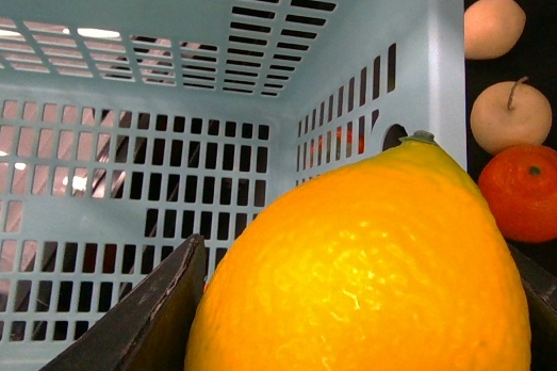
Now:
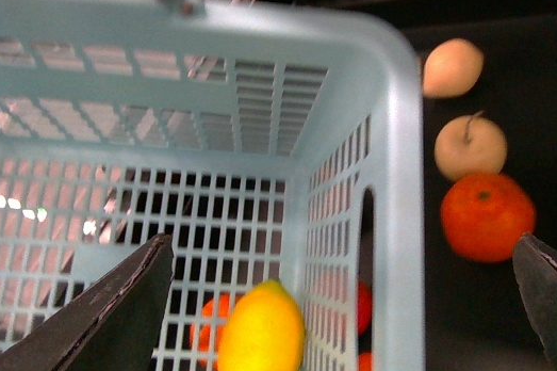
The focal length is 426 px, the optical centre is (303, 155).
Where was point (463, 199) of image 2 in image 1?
[509, 173]
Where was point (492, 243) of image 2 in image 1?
[537, 224]
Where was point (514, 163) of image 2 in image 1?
[556, 137]
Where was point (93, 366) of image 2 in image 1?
on the gripper
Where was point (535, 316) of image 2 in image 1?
on the gripper
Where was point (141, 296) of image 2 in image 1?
on the gripper
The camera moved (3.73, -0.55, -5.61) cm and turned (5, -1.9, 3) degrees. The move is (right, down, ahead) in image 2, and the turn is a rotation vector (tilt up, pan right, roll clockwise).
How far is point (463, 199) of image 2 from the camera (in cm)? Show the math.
Same point in image 1: (509, 173)
Lens distortion: small
With the camera's turn undone = (509, 173) rotated by (-5, 1.9, -3) degrees = (530, 200)
Parallax in x = 530 − 463 = 67 px
Pixels from centre = 530 − 303 = 227 px
Depth = (focal length × move right − pixels from centre × move ahead) / parallax = (426 × 3.73 − 227 × (-5.61)) / 67 = (1588.98 − (-1273.47)) / 67 = 2862.45 / 67 = 42.7 cm
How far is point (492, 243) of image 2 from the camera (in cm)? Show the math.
Same point in image 1: (537, 224)
Lens distortion: small
With the camera's turn undone = (537, 224) rotated by (-5, 1.9, -3) degrees = (564, 251)
Parallax in x = 564 − 492 = 72 px
Pixels from centre = 564 − 303 = 261 px
Depth = (focal length × move right − pixels from centre × move ahead) / parallax = (426 × 3.73 − 261 × (-5.61)) / 72 = (1588.98 − (-1464.21)) / 72 = 3053.19 / 72 = 42.4 cm
